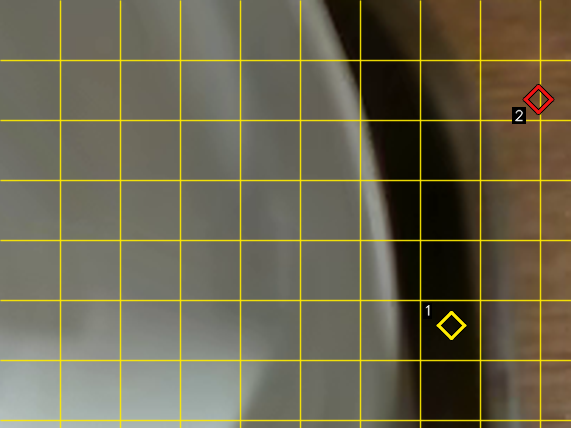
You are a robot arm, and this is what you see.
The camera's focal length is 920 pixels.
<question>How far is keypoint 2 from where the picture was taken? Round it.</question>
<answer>Measured from the camera, keypoint 2 is 4 in away.</answer>
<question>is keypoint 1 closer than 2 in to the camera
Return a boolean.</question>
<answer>false</answer>
